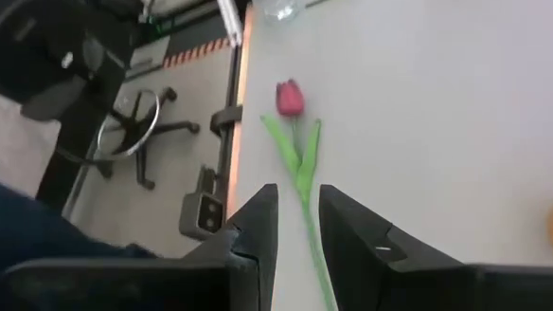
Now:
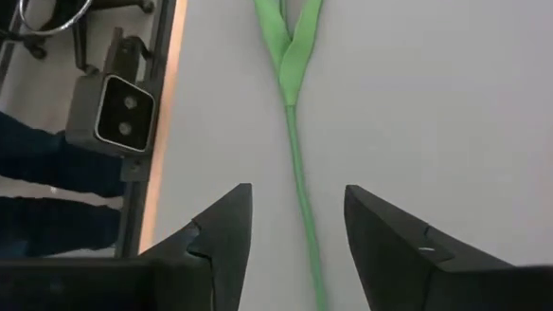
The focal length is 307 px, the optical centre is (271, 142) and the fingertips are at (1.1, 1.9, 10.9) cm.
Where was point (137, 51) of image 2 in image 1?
[212, 177]
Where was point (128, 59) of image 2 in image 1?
[208, 182]
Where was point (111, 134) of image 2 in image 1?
[203, 225]
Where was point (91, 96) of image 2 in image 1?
[193, 205]
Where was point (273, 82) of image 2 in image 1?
[293, 188]
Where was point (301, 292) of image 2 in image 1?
out of view
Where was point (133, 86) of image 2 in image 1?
[213, 198]
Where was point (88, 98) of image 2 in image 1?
[192, 206]
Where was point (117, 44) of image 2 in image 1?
[203, 174]
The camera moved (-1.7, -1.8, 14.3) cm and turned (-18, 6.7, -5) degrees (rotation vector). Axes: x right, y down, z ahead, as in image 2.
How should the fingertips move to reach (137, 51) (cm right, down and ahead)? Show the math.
In image 1: (212, 177)
Lens distortion: small
With the camera's turn undone = (212, 177) rotated by (18, -6.7, 5) degrees = (174, 72)
Disparity in x = 174 - 137 = 37 px
Pixels from centre = 174 - 271 = -97 px
Depth = (focal length × move right - pixels from centre × move ahead) / disparity = (307 × (-1.7) - (-97) × 14.3) / 37 = (-521.9 - (-1387.1)) / 37 = 865.2 / 37 = 23.4 cm
Right of the camera = (x - centre x) × depth / focal length = (137 - 271) × 23.4 / 307 = -10.2 cm
Down from the camera = (y - centre y) × depth / focal length = (51 - 142) × 23.4 / 307 = -6.9 cm
From the fingertips = (right, down, depth) - fingertips = (-10.2, -6.9, 23.4) - (1.1, 1.9, 10.9) = (-11.3, -8.8, 12.5) cm
Between the fingers? no
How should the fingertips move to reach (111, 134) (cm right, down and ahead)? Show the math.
In image 1: (203, 225)
Lens distortion: small
With the camera's turn undone = (203, 225) rotated by (18, -6.7, 5) degrees = (164, 120)
Disparity in x = 164 - 111 = 53 px
Pixels from centre = 164 - 271 = -107 px
Depth = (focal length × move right - pixels from centre × move ahead) / disparity = (307 × (-1.7) - (-107) × 14.3) / 53 = (-521.9 - (-1530.1)) / 53 = 1008.2 / 53 = 19.0 cm
Right of the camera = (x - centre x) × depth / focal length = (111 - 271) × 19.0 / 307 = -9.9 cm
Down from the camera = (y - centre y) × depth / focal length = (134 - 142) × 19.0 / 307 = -0.5 cm
From the fingertips = (right, down, depth) - fingertips = (-9.9, -0.5, 19.0) - (1.1, 1.9, 10.9) = (-11.0, -2.4, 8.1) cm
Between the fingers? no
